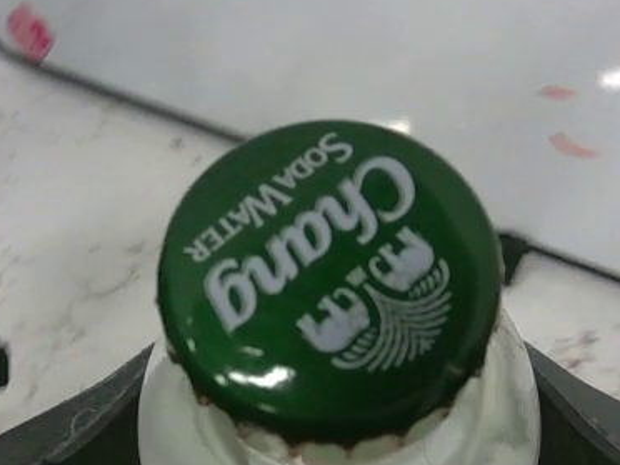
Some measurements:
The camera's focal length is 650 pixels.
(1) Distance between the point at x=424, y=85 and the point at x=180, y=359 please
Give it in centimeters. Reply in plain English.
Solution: Between the point at x=424, y=85 and the point at x=180, y=359, the distance is 26.2 cm.
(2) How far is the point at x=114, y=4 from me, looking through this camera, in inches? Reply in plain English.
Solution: The point at x=114, y=4 appears at a camera distance of 13.8 in.
